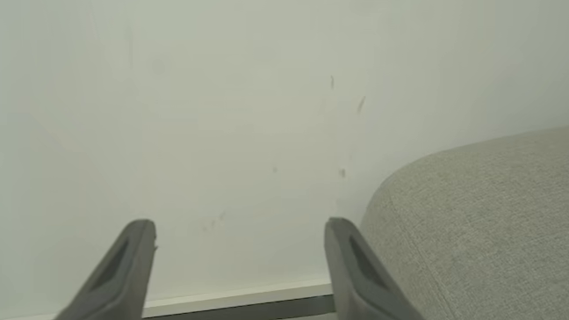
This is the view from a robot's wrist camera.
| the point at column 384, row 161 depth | 58.3cm |
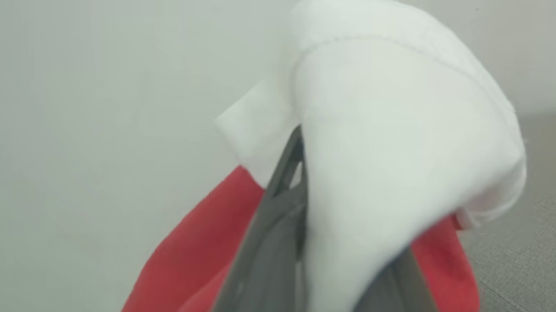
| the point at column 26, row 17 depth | 40.4cm |
